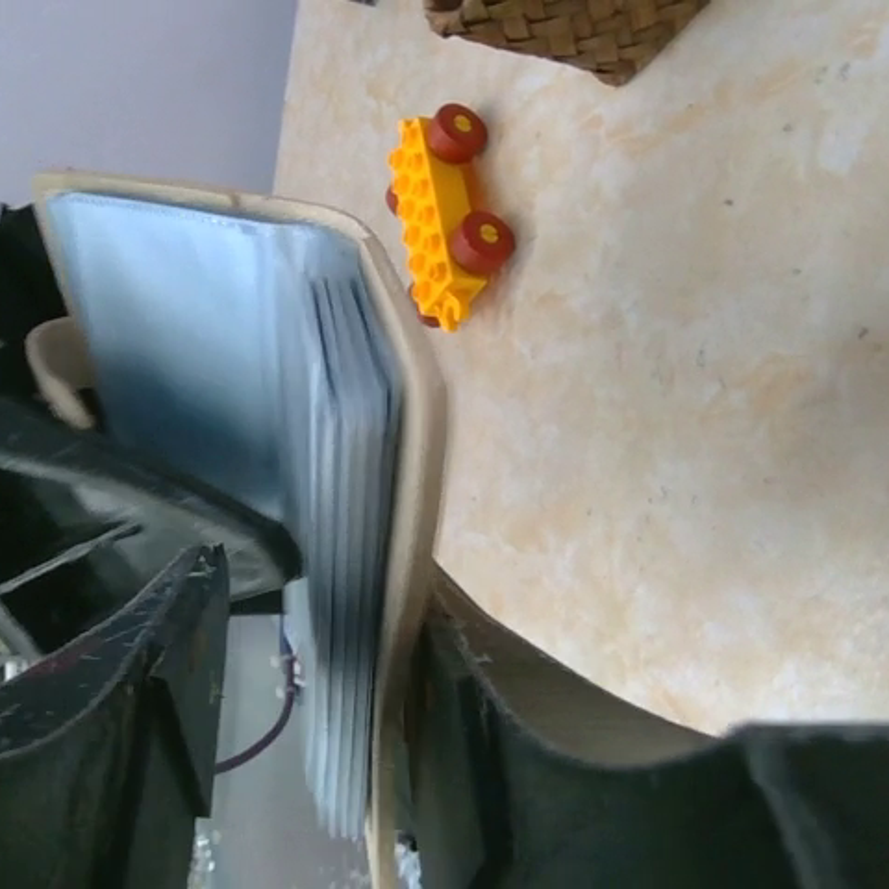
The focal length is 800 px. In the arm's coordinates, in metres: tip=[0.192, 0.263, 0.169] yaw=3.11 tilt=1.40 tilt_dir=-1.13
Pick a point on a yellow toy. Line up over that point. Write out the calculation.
Yellow toy: at (462, 241)
Going straight down, the gripper lands at: (879, 575)
Error right in the picture ≈ -0.144 m
Error up in the picture ≈ 0.152 m
Picture right, in the arm's axes = (cos(yaw), sin(yaw)) = (cos(3.11), sin(3.11)) = (-1.000, 0.032)
Picture up, in the arm's axes = (-sin(yaw), cos(yaw)) = (-0.032, -1.000)
Move = error right × picture right + error up × picture up = -0.144 × (-1.000, 0.032) + 0.152 × (-0.032, -1.000) = (0.139, -0.157) m
Target = tip + move = (0.192, 0.263) + (0.139, -0.157) = (0.331, 0.106) m
Distance to move = √(0.139² + (-0.157)²) = 0.210 m
Already lined up (within 0.02 m)? 0.210 ≥ 0.02, so no
